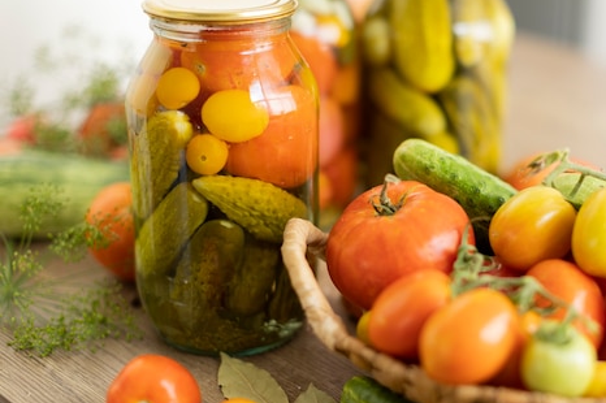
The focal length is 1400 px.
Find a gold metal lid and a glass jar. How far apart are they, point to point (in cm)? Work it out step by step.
Gold metal lid: pixel (220, 4), depth ~ 77.6 cm
Glass jar: pixel (221, 167), depth ~ 78.0 cm
Offset in the image plane ~ 9.0 cm
Depth offset = 78.0 - 77.6 = 0.4 cm
Straight-line distance = sqrt(offset in the image plane**2 + depth offset**2) = sqrt(9.0**2 + 0.4**2) = 9.0 cm
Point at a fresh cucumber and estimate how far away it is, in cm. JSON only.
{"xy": [454, 182], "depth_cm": 81.5}
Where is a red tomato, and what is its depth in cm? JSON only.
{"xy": [393, 238], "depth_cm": 74.5}
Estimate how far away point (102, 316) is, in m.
0.848
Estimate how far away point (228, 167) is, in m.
0.781
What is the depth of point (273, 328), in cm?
82.5
